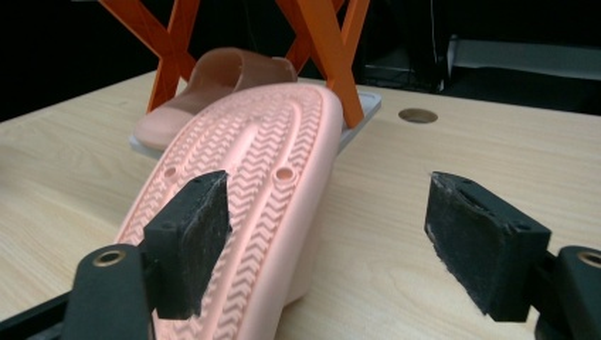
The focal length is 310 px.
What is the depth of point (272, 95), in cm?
20.5
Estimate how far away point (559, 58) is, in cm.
138.8
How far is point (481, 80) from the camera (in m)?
1.06
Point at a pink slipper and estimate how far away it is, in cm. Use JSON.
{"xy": [233, 70], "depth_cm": 39.8}
